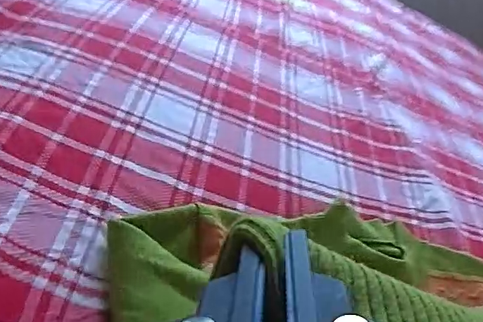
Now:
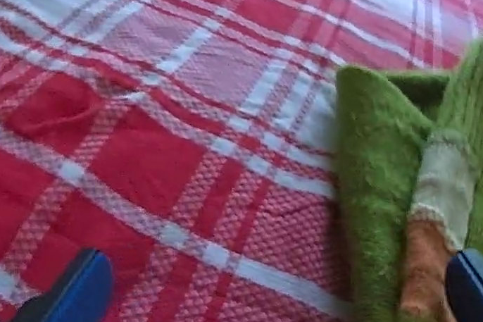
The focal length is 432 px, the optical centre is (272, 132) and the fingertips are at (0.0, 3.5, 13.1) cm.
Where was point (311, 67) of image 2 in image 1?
[95, 213]
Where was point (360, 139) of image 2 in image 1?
[118, 275]
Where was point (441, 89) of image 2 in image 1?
[185, 223]
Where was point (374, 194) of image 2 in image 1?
[128, 308]
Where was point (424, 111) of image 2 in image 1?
[166, 244]
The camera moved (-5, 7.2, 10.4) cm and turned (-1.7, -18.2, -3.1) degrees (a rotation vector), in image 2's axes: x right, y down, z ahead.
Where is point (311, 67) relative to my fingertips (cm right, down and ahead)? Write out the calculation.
In image 1: (95, 213)
Lens distortion: large, but it has little effect on this depth
With the camera's turn undone = (95, 213) rotated by (1.7, 18.2, 3.1) degrees = (238, 189)
Parallax in y = 189 - 67 = 122 px
Pixels from centre = 189 - 132 = 57 px
Depth = (focal length · move down - pixels from centre · move ahead) / parallax = (432 · 7.2 - 57 · 10.4) / 122 = (3110.4 - 592.8) / 122 = 2517.6 / 122 = 20.6 cm
Right of the camera = (x - centre x) · depth / focal length = (311 - 272) · 20.6 / 432 = 1.9 cm
Down from the camera = (y - centre y) · depth / focal length = (67 - 132) · 20.6 / 432 = -3.1 cm
Offset = (right, down, depth) - fingertips = (1.9, -3.1, 20.6) - (0.0, 3.5, 13.1) = (1.9, -6.6, 7.5) cm
Between the fingers? no
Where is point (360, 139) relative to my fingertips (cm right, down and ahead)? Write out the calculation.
In image 1: (118, 275)
Lens distortion: too large to triangulate
Depth ≈ 15.4 cm
Right of the camera = (x - centre x) · depth / focal length = (360 - 272) · 15.4 / 432 = 3.1 cm
Down from the camera = (y - centre y) · depth / focal length = (139 - 132) · 15.4 / 432 = 0.2 cm
Offset = (right, down, depth) - fingertips = (3.1, 0.2, 15.4) - (0.0, 3.5, 13.1) = (3.1, -3.3, 2.3) cm
Between the fingers? no
